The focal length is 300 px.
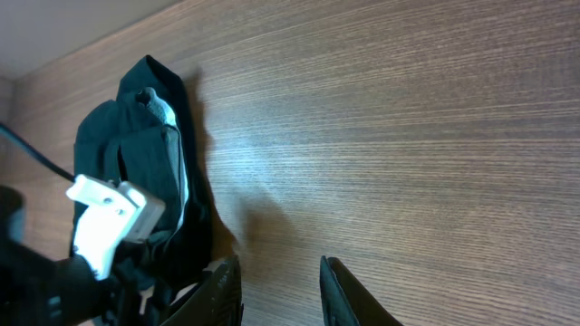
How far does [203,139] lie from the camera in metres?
0.369

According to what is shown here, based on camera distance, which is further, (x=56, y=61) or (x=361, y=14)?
(x=56, y=61)

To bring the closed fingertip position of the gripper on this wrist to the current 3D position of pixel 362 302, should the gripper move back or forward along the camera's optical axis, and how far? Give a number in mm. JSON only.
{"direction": "back", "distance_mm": 32}

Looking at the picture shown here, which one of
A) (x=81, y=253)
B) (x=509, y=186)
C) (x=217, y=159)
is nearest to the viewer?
(x=509, y=186)

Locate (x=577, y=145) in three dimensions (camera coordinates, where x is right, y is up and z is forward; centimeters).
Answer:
(18.9, 1.1, 19.0)

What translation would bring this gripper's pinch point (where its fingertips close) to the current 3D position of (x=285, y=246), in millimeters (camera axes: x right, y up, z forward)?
(-2, -49, 194)

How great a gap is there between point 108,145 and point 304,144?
0.300 meters

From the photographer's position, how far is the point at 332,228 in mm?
267

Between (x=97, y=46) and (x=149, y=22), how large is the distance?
162 mm

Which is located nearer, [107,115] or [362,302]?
[362,302]

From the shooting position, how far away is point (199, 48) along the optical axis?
0.397 metres

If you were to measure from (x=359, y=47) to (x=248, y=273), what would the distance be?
251 mm

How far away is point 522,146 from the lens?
204 millimetres

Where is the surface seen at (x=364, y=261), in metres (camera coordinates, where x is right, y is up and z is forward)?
(0.066, -0.084, 0.248)

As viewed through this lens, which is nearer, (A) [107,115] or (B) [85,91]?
(A) [107,115]

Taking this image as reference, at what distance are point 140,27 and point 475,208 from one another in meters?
0.533

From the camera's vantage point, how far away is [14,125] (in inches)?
28.66

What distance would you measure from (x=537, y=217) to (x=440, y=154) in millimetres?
73

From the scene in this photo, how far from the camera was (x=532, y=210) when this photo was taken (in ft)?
0.645

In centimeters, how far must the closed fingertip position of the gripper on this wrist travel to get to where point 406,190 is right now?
17.5

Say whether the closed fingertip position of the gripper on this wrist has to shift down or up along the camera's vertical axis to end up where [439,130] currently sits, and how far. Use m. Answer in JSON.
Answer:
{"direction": "up", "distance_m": 0.060}

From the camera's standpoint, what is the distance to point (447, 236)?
22.0 cm

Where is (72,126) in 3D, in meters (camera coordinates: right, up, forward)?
(-0.412, 0.069, 0.560)

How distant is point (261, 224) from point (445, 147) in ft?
0.610

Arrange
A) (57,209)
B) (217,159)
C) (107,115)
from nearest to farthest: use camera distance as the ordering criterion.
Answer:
(217,159) → (107,115) → (57,209)

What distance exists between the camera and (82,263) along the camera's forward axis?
0.232 meters

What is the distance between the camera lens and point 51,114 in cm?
61.9
